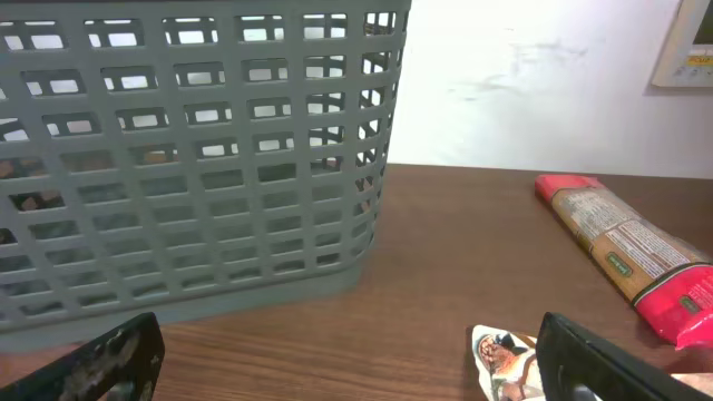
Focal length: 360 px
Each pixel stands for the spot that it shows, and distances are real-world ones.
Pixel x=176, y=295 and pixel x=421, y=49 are 45.9 cm apart.
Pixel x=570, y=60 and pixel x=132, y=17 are 55.0 cm apart.
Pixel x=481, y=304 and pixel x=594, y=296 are 11.0 cm apart.
